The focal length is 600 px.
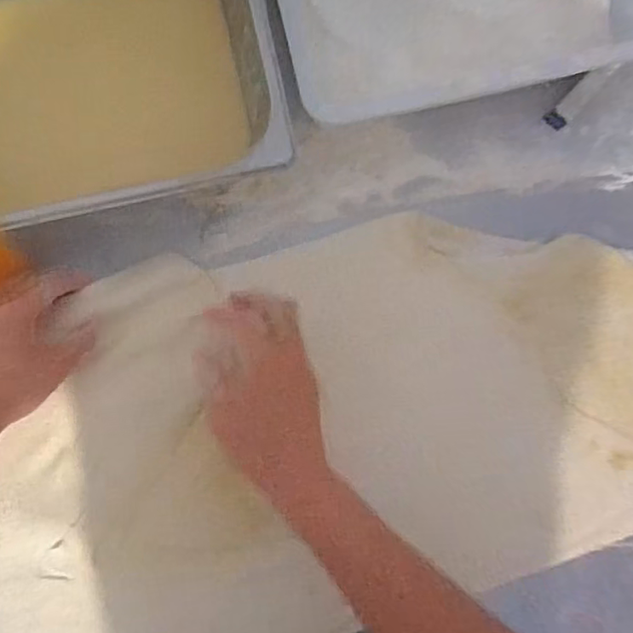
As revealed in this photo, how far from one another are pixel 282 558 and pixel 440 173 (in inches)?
15.17

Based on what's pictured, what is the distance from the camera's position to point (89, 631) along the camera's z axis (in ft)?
1.684

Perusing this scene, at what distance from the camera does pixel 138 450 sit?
0.521 m

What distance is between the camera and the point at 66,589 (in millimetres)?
506

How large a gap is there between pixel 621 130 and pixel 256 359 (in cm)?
43.0

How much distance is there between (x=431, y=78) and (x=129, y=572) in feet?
1.670

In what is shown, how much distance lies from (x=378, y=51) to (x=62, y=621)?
1.919 ft

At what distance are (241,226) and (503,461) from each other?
31.9 centimetres

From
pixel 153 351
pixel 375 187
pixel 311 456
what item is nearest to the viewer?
pixel 311 456

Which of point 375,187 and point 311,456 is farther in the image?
point 375,187

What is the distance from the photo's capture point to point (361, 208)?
581 mm

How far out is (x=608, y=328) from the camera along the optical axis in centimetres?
61.3

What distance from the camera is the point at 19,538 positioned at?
1.613ft

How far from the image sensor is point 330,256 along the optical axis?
0.569 m

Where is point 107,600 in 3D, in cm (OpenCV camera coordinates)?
(-18.7, 25.0, 51.4)

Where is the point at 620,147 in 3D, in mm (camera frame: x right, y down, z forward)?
(278, -164, 640)

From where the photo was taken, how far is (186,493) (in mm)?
534

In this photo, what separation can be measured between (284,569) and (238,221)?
31.7cm

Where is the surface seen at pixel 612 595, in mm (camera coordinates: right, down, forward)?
(247, 242, 606)

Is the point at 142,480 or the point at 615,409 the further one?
the point at 615,409

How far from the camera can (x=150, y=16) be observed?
54.9 centimetres

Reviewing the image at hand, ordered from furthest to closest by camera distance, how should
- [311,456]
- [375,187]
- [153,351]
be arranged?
[375,187]
[153,351]
[311,456]
